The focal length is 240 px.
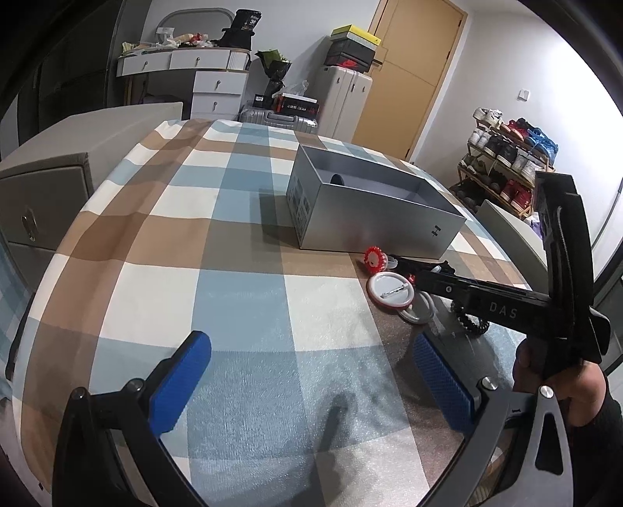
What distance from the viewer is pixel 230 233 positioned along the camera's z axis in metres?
0.196

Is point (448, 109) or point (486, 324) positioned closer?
point (486, 324)

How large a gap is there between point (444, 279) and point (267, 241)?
153 mm

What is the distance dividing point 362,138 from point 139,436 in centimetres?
243.3

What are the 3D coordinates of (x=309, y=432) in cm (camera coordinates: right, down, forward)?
(-0.1, 8.6, 10.4)

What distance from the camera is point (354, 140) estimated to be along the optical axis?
80.56 inches

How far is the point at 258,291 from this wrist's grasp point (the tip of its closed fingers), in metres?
0.052

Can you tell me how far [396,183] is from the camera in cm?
28.5

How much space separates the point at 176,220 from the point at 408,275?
22.3 cm

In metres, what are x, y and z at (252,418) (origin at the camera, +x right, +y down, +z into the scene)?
(-0.030, 0.077, 0.102)

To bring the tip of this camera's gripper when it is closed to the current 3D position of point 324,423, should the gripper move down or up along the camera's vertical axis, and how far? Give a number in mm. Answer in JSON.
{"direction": "down", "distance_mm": 50}

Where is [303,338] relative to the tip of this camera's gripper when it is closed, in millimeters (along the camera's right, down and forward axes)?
(-5, 10, 15)

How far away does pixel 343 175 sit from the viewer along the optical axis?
264mm

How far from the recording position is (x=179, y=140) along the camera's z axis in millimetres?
332

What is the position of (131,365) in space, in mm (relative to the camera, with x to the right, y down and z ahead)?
(-101, 55, 96)

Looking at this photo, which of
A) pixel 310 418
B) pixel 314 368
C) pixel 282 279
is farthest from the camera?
pixel 282 279

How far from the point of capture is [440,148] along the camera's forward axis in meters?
1.896

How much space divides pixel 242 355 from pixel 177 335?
0.134 ft

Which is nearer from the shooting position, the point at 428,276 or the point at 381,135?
the point at 428,276

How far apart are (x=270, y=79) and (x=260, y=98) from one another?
1.406 ft

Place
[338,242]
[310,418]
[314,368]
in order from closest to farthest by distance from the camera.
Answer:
1. [310,418]
2. [314,368]
3. [338,242]

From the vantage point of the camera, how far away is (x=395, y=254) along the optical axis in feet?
0.785

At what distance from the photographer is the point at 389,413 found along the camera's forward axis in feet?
0.396

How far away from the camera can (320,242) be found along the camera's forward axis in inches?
8.09

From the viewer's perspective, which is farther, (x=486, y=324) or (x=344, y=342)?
(x=486, y=324)

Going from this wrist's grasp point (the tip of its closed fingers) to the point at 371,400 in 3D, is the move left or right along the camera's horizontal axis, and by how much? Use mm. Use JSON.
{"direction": "right", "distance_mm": 36}

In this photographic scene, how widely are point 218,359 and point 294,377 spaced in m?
0.044
